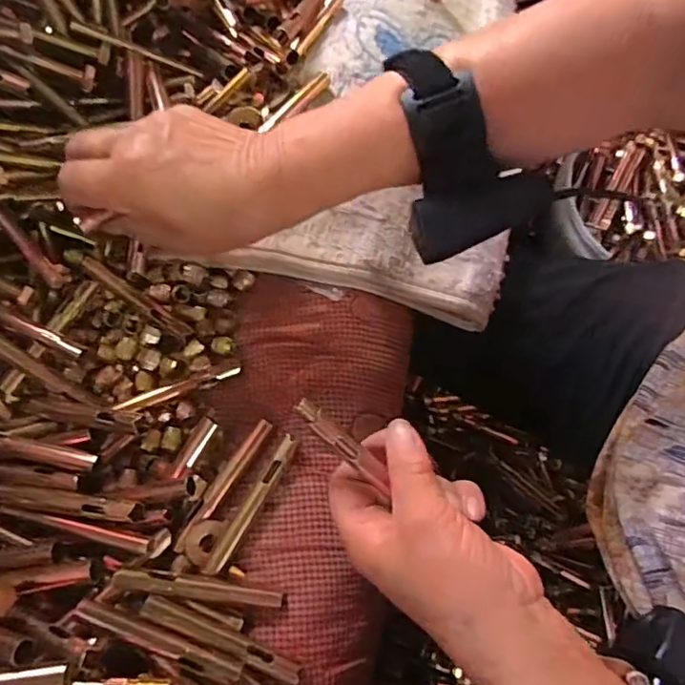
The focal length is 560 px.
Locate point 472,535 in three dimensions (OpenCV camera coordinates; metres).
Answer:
(0.057, 0.085, 0.247)

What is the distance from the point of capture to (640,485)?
345 mm

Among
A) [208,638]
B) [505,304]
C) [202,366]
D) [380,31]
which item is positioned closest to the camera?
[208,638]

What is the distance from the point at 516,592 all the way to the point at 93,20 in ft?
1.420

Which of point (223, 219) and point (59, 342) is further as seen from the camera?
point (59, 342)

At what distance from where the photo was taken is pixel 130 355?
0.352 meters

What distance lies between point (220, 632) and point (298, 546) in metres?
0.056

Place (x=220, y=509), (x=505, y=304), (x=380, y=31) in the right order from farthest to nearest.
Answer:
(x=505, y=304) > (x=380, y=31) > (x=220, y=509)

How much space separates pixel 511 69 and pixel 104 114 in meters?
0.263

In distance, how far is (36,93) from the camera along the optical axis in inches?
13.65

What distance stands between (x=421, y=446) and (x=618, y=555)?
0.188 meters

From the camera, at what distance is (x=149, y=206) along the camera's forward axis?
28.0 cm

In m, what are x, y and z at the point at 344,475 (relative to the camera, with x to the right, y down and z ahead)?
(0.001, 0.070, 0.294)

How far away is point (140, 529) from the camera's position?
0.981 feet

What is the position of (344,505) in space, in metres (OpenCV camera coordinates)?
(0.001, 0.082, 0.282)

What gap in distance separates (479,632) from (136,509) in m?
0.179

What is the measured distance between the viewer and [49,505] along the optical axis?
30.3 cm

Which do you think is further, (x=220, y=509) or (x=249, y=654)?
(x=220, y=509)

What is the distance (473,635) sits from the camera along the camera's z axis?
22.7cm

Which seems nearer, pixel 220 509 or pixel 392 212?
pixel 220 509

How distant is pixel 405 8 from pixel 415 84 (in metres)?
0.194

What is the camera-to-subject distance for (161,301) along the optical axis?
0.363m

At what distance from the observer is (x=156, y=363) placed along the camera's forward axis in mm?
352
